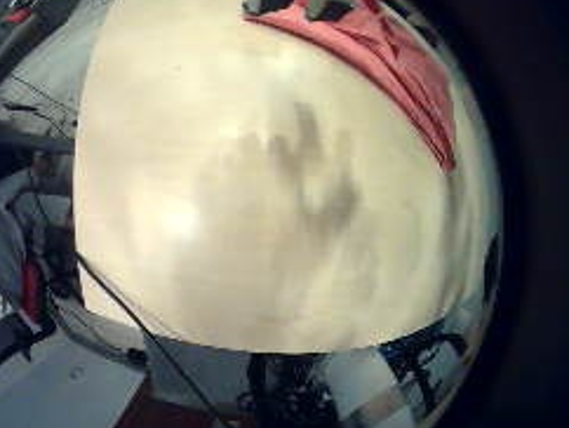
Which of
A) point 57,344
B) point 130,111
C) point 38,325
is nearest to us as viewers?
point 130,111

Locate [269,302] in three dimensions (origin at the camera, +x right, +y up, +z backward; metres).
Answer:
(-0.009, -0.089, -0.175)

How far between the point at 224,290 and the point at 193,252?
1.98 inches

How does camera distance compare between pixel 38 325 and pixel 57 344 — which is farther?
pixel 57 344

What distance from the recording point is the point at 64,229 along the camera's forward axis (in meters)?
0.461

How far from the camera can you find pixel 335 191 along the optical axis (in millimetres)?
181

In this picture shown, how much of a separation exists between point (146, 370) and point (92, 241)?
157.9 centimetres

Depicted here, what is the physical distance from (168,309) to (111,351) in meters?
1.622

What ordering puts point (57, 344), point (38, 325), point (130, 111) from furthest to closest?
point (57, 344) → point (38, 325) → point (130, 111)

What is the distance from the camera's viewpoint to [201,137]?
5.63 inches

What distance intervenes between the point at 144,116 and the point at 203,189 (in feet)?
0.331

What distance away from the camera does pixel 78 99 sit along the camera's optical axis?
51.5 centimetres

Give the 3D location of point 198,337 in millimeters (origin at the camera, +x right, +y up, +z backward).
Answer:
(-83, -146, -160)

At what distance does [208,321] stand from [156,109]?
9.24 inches

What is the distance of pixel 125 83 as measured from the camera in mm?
113

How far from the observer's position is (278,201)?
167 millimetres

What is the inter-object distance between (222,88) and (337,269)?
209mm

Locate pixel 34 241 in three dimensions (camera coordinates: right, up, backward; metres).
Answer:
(-1.759, -0.184, -0.353)

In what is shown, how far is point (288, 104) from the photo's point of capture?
16.3 centimetres

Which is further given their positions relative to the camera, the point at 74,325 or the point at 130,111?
the point at 74,325

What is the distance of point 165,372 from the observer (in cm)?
30.8

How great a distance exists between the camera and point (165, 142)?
0.438ft

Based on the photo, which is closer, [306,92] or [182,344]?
[306,92]
